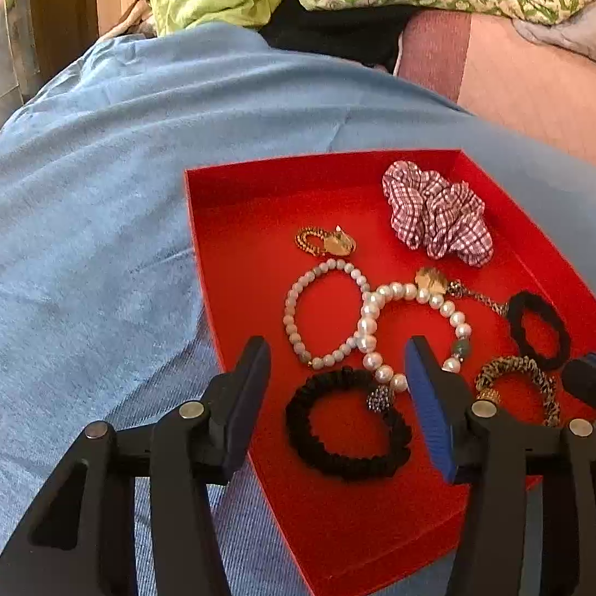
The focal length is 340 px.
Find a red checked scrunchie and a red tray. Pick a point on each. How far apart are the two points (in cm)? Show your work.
Red checked scrunchie: at (437, 213), depth ≈ 22.0 cm
Red tray: at (355, 540), depth ≈ 10.8 cm
Difference across the image ≈ 16.3 cm
Depth difference = 22.0 - 10.8 = 11.2 cm
Total distance = √(difference across the image² + depth difference²) = √(16.3² + 11.2²) = 19.8 cm
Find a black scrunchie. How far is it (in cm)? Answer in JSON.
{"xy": [312, 451], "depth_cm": 13.0}
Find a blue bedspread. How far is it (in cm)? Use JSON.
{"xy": [53, 310], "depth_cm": 14.8}
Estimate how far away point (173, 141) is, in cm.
26.3
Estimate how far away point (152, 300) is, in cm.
17.2
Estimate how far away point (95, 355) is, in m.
0.141
